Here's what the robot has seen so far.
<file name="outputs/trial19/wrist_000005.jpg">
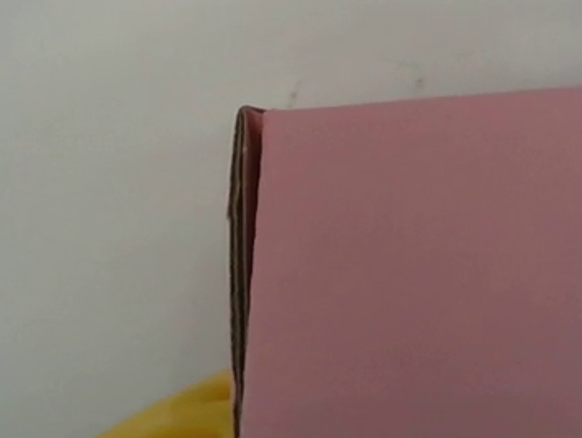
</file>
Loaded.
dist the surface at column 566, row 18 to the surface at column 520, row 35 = 1.5 centimetres
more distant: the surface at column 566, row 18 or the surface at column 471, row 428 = the surface at column 566, row 18
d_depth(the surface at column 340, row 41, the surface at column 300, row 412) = 14.3 centimetres
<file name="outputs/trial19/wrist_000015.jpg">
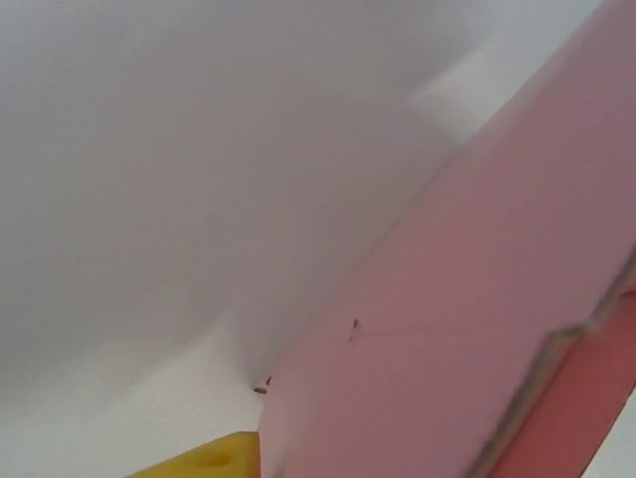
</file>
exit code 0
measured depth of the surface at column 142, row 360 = 19.2 centimetres
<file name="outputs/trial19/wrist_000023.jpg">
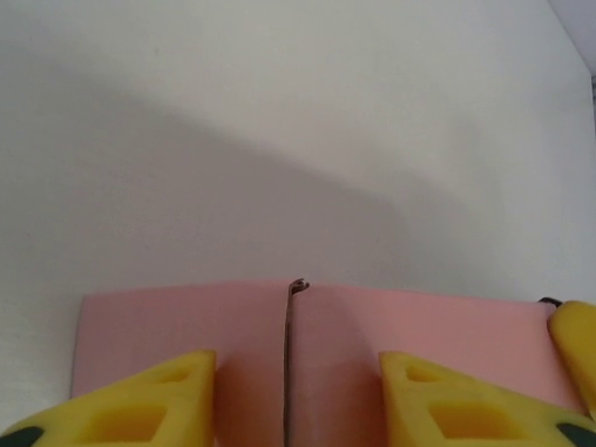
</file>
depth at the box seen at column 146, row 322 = 12.6 centimetres
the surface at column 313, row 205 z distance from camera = 24.1 centimetres
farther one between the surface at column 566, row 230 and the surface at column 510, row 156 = the surface at column 566, row 230
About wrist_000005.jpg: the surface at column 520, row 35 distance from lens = 19.8 centimetres
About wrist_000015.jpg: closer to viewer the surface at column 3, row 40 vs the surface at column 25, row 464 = the surface at column 25, row 464
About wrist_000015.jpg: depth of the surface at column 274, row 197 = 22.5 centimetres
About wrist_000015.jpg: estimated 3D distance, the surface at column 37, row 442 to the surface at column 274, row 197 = 13.2 centimetres
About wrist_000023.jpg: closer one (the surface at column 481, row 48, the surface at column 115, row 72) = the surface at column 115, row 72
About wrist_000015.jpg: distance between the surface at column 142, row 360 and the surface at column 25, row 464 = 5.3 centimetres
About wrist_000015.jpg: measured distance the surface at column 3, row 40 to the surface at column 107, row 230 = 9.3 centimetres
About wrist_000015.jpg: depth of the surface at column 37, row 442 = 17.5 centimetres
